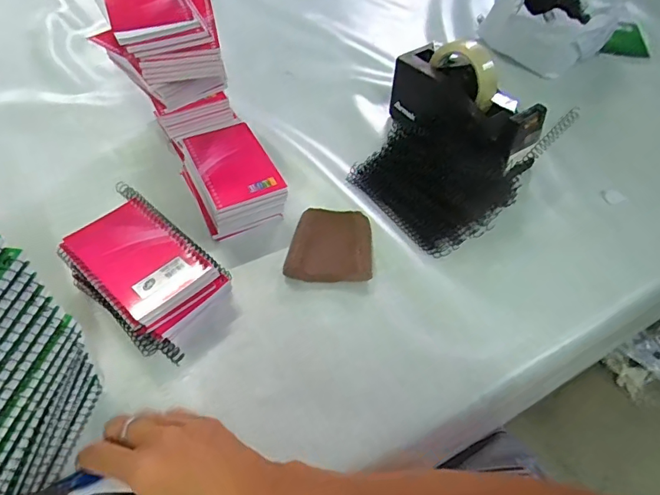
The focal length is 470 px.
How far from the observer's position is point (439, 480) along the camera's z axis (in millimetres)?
315

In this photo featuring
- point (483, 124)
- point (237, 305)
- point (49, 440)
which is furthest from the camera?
point (483, 124)

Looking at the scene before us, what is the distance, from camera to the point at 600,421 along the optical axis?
131.0 centimetres

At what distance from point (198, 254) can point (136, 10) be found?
0.267 meters

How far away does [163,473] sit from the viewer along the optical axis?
268 mm

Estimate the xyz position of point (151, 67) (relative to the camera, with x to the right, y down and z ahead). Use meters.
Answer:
(-0.180, -0.181, 0.470)

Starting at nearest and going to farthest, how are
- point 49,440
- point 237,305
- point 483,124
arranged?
point 49,440 < point 237,305 < point 483,124

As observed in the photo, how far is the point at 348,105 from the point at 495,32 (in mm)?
292

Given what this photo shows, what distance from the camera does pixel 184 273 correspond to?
42.8cm

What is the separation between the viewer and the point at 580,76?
2.501 ft

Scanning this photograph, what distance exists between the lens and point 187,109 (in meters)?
0.539

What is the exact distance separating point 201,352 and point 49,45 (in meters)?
0.676

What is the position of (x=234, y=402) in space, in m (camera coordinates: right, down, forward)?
(-0.084, 0.135, 0.408)

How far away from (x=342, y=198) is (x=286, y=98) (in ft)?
0.781

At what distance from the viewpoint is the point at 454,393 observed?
0.416 meters

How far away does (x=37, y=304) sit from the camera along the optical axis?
11.72 inches

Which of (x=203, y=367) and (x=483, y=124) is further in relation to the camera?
(x=483, y=124)

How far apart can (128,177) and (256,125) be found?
18.7 cm

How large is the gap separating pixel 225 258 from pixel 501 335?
0.294 metres

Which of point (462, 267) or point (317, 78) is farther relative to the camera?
point (317, 78)

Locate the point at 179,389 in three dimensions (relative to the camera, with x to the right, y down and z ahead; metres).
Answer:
(-0.133, 0.126, 0.413)

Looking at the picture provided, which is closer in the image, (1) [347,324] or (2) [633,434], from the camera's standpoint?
(1) [347,324]

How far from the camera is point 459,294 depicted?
48.0 cm
